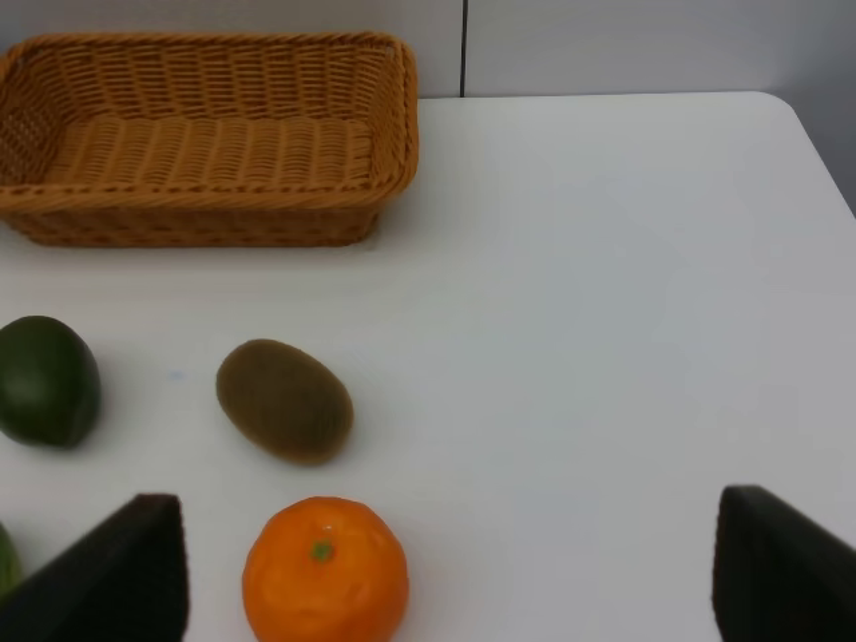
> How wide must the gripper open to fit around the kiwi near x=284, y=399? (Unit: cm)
5.5 centimetres
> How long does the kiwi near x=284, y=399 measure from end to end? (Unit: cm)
8.1 centimetres
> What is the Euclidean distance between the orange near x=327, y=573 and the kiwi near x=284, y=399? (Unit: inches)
4.2 inches
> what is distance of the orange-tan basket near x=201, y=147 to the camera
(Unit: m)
0.617 metres
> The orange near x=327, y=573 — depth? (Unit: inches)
13.3 inches
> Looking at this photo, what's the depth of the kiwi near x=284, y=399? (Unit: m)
0.415 metres
